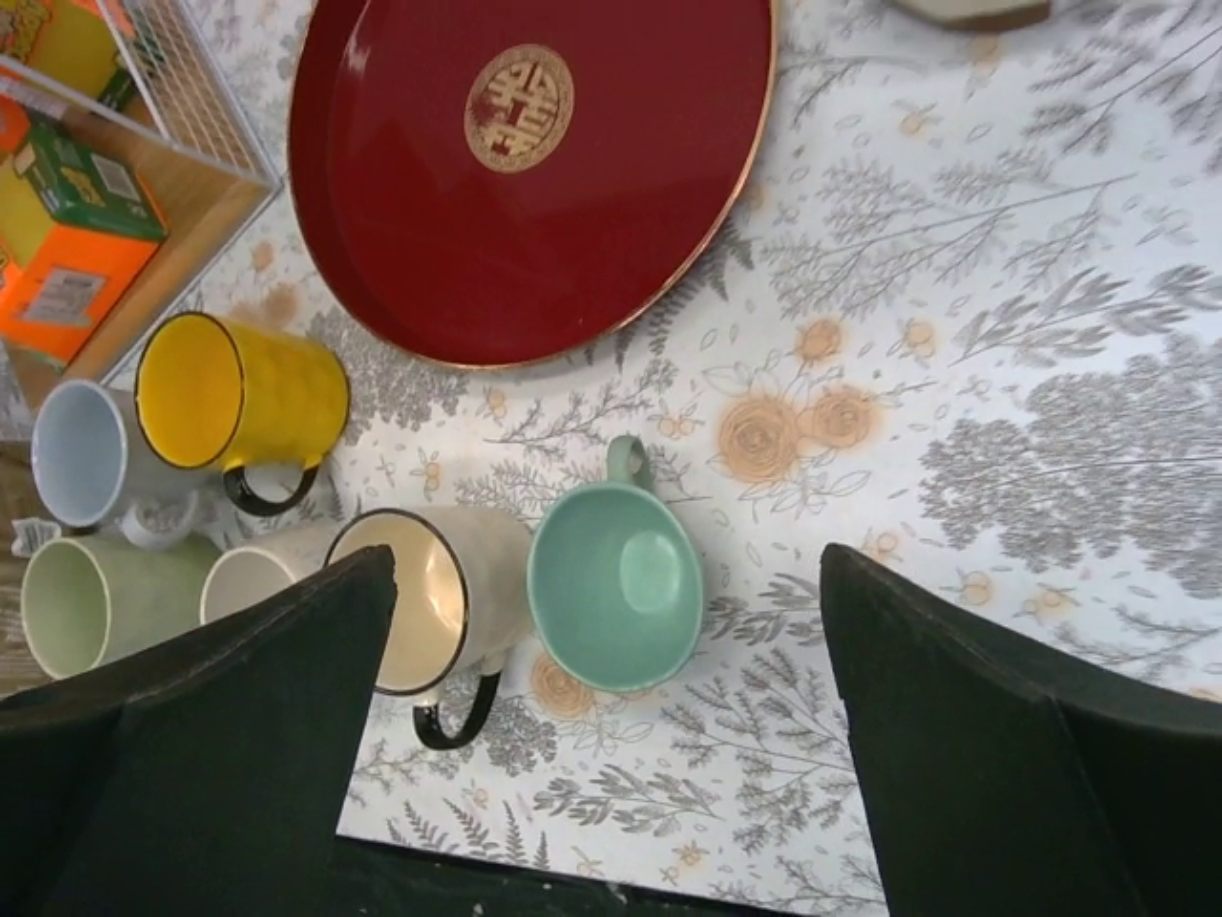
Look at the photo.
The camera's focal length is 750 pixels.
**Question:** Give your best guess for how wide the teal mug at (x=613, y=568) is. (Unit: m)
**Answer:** 0.088 metres

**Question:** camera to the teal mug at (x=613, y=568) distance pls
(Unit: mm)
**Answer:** 402 millimetres

